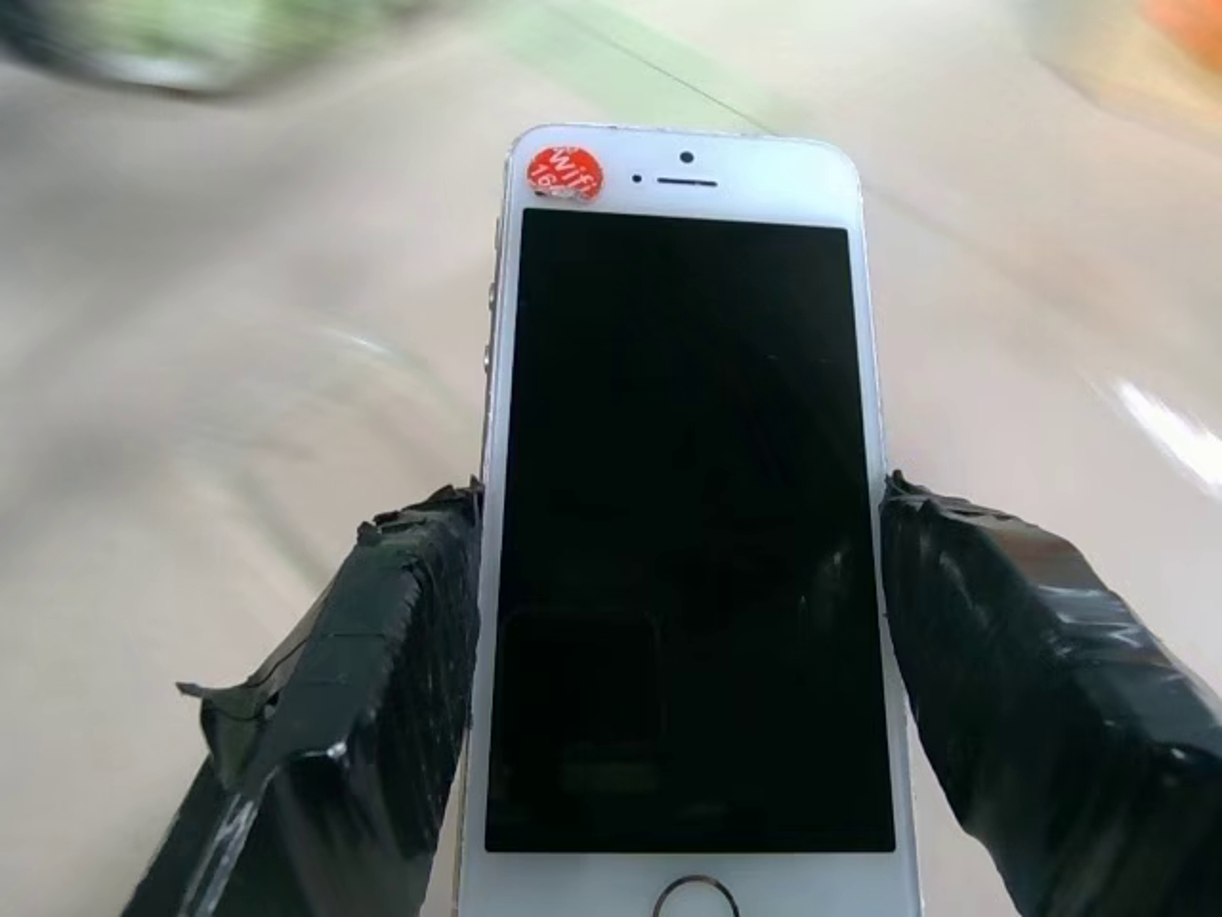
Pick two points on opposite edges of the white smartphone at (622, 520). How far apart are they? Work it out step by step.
True span ≈ 5.1 cm
Edge pixels: (485, 520), (877, 520)
Span in pixels = 877 − 485 = 392 px
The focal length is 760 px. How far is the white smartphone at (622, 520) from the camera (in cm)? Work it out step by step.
Distance = focal length × true span / span in pixels = 760 × 5.1 / 392 = 9.9 cm
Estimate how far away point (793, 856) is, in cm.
8.7
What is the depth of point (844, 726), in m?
0.091
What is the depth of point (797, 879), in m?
0.087
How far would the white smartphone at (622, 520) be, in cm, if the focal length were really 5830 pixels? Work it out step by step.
Distance = focal length × true span / span in pixels = 5830 × 5.1 / 392 = 75.8 cm
